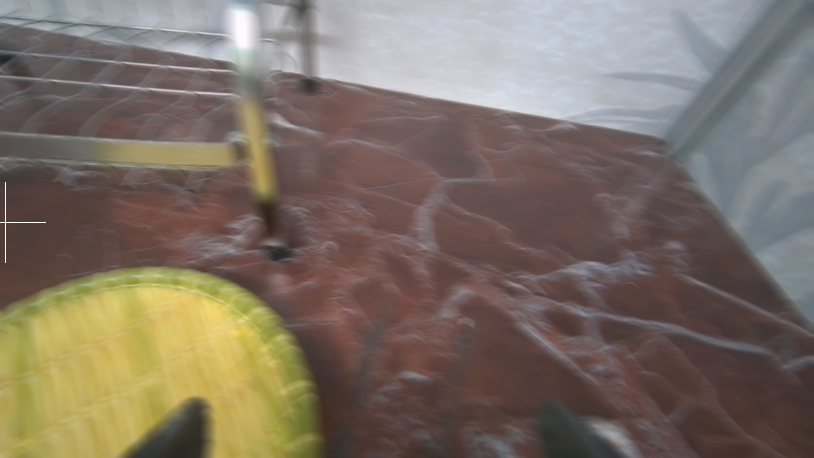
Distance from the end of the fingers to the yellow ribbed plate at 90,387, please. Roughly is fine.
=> 146 mm in a straight line.
